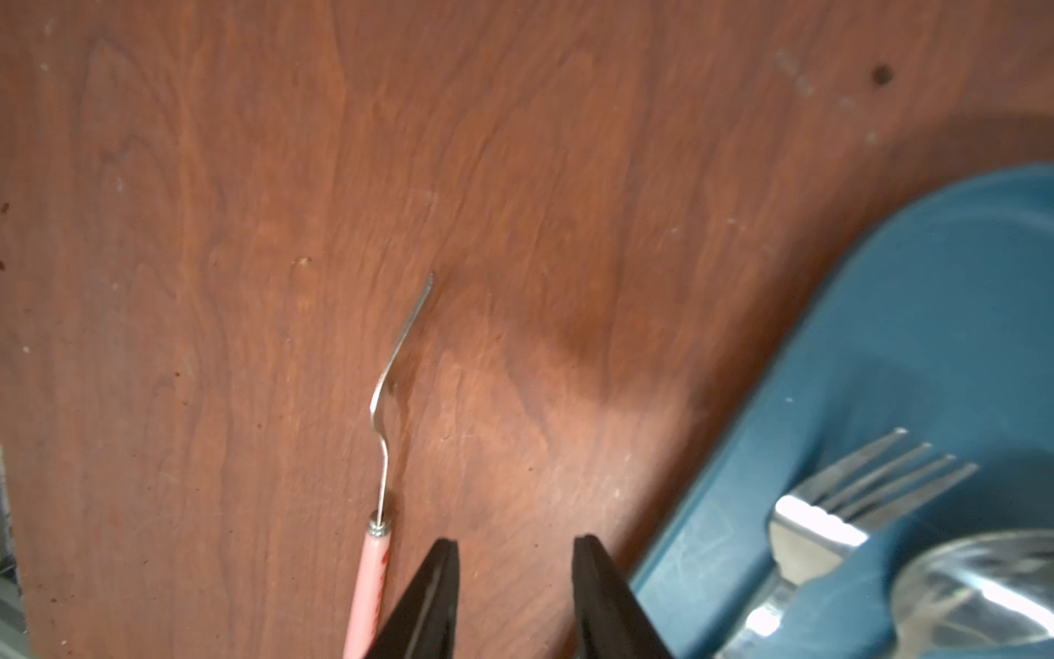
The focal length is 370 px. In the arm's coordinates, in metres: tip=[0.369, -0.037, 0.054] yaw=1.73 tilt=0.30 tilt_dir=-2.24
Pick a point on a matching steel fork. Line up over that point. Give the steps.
Matching steel fork: at (825, 518)
Where the gripper would land: (545, 453)
Error right in the image ≈ 0.086 m
Error up in the image ≈ -0.006 m
Image right, in the arm's axes = (cos(yaw), sin(yaw)) = (cos(1.73), sin(1.73)) = (-0.159, 0.987)
Image up, in the arm's axes = (-sin(yaw), cos(yaw)) = (-0.987, -0.159)
Move = error right × image right + error up × image up = 0.086 × (-0.159, 0.987) + (-0.006) × (-0.987, -0.159) = (-0.008, 0.086) m
New position = tip + move = (0.369, -0.037) + (-0.008, 0.086) = (0.361, 0.049) m
Distance to move = √((-0.008)² + 0.086²) = 0.086 m
Lined up to begin with (within 0.02 m)? 0.086 ≥ 0.02, so no
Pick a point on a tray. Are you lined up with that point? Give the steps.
Tray: at (920, 346)
Where the gripper would land: (545, 453)
Error right in the image ≈ 0.101 m
Error up in the image ≈ 0.044 m
Image right, in the arm's axes = (cos(yaw), sin(yaw)) = (cos(1.73), sin(1.73)) = (-0.159, 0.987)
Image up, in the arm's axes = (-sin(yaw), cos(yaw)) = (-0.987, -0.159)
Move = error right × image right + error up × image up = 0.101 × (-0.159, 0.987) + 0.044 × (-0.987, -0.159) = (-0.059, 0.093) m
New position = tip + move = (0.369, -0.037) + (-0.059, 0.093) = (0.310, 0.056) m
Distance to move = √((-0.059)² + 0.093²) = 0.110 m
Lined up (within 0.02 m)? 0.110 ≥ 0.02, so no
